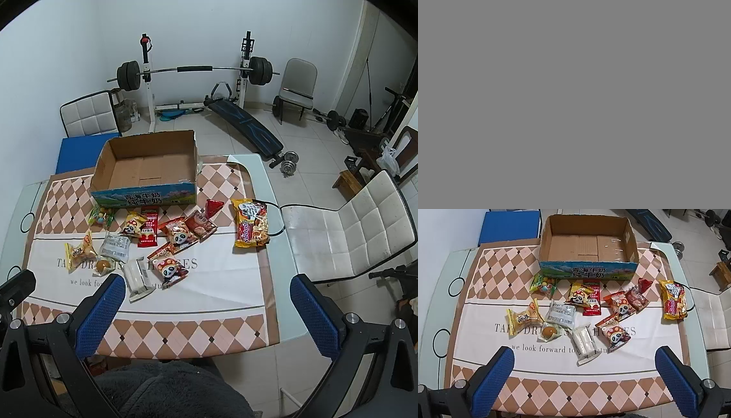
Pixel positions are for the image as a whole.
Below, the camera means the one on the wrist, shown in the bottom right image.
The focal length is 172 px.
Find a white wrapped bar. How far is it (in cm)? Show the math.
Position in the image: (584, 344)
Opposite edges: (575, 327), (590, 360)
Span in the image = √((590 - 575)² + (360 - 327)²) = 36 px
Actual span ≈ 11.0 cm
Distance from the camera = focal length × actual span / span in the image = 172 × 11.0 / 36 = 52.6 cm
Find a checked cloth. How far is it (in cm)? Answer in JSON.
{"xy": [555, 389], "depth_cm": 44.4}
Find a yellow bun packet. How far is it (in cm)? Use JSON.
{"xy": [523, 321], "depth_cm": 50.1}
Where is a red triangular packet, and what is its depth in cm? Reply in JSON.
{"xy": [645, 283], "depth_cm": 59.8}
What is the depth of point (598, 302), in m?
0.578
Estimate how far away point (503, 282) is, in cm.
60.9
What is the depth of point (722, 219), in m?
2.179
